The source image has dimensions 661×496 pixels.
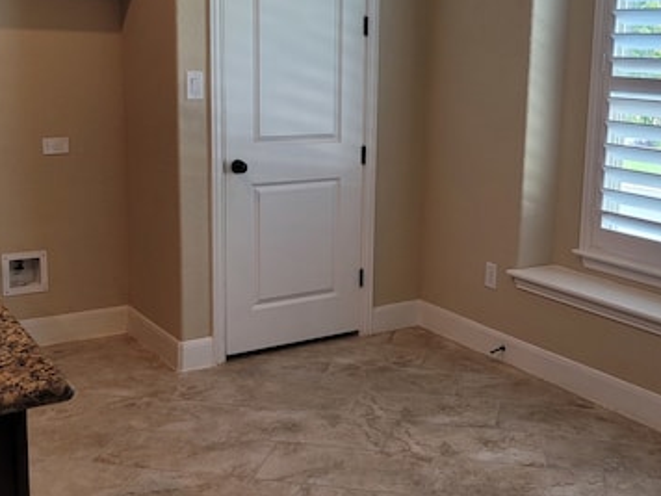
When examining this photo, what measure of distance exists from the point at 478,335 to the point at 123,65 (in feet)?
7.37

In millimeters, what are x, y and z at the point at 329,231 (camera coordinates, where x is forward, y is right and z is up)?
(4316, -2, 87)

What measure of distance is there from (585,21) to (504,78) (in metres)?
0.46

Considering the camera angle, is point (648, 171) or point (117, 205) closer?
point (648, 171)

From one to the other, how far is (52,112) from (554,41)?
244 centimetres

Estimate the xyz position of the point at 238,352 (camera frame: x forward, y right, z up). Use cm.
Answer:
(416, -44, -50)

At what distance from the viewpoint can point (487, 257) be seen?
4167mm

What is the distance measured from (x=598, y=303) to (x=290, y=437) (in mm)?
1401

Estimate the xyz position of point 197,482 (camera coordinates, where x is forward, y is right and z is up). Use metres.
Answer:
(3.01, -0.45, -0.81)

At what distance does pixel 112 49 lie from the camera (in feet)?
14.0

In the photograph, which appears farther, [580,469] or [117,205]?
[117,205]

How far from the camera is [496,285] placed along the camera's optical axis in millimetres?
4125

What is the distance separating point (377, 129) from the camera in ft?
14.2

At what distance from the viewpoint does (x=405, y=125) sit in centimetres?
442

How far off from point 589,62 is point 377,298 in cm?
167

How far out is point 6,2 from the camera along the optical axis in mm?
3994

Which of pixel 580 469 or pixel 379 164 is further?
pixel 379 164

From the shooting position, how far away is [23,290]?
4308 mm

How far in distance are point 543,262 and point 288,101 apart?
1.46 m

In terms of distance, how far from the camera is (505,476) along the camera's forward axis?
301cm

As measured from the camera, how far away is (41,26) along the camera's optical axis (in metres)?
4.09
